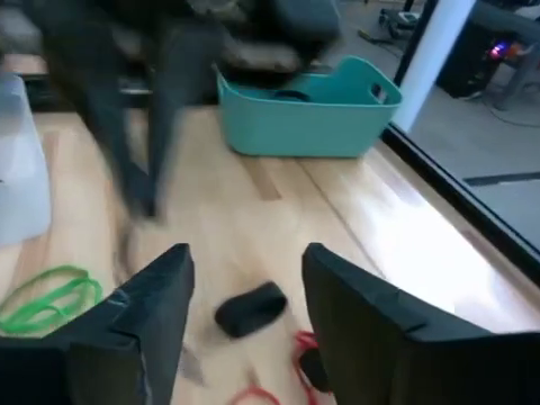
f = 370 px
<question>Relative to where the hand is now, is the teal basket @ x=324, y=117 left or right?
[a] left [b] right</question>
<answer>b</answer>
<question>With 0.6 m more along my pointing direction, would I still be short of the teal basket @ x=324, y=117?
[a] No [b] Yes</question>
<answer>a</answer>
